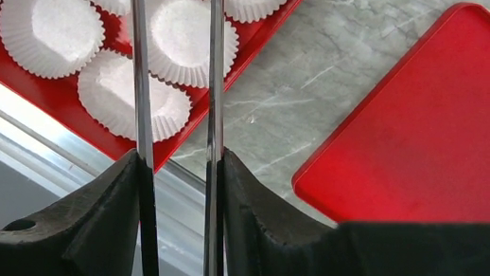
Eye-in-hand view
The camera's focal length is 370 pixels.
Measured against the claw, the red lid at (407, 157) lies right.
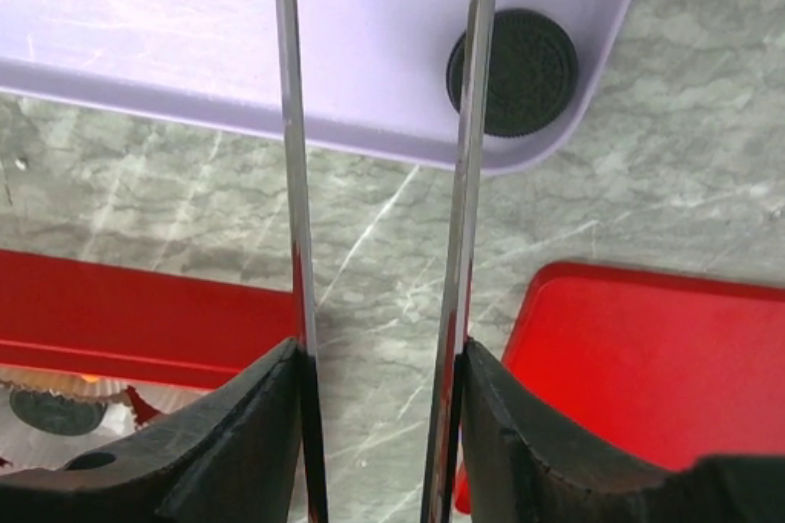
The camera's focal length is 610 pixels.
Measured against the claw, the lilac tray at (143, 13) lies left.
